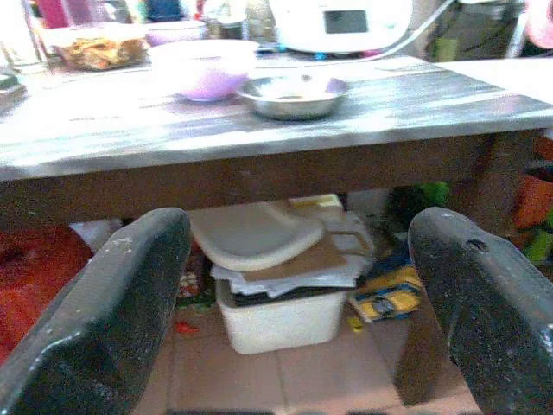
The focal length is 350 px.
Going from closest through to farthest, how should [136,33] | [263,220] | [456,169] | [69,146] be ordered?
1. [69,146]
2. [456,169]
3. [136,33]
4. [263,220]

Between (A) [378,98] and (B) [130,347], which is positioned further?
(A) [378,98]

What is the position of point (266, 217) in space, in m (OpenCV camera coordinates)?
(-0.033, 0.034, 0.932)

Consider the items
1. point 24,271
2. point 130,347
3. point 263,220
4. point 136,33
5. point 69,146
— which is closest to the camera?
point 130,347

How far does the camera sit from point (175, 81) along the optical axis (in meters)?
0.437

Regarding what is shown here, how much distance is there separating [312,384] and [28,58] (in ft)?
3.104

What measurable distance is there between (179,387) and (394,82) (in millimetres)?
838

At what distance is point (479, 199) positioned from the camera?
0.484 m

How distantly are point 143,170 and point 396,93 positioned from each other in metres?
0.344

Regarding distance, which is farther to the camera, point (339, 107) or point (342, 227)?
point (342, 227)

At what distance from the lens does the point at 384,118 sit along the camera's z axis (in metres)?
0.405

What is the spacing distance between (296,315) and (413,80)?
0.609m

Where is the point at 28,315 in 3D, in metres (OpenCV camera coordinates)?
(-0.404, 0.179, 0.564)

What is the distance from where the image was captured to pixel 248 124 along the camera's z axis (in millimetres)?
401

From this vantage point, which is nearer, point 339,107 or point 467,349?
point 467,349

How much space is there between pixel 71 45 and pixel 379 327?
0.979m

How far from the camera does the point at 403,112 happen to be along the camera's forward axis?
41.8 cm

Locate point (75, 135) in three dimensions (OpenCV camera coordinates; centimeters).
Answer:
(-23.1, -7.8, 39.7)

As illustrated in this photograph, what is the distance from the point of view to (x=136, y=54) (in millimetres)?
732

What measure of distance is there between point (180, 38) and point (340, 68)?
14.00 inches

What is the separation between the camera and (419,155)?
41.9 cm

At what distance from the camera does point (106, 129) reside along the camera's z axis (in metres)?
0.411

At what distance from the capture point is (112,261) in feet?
0.220
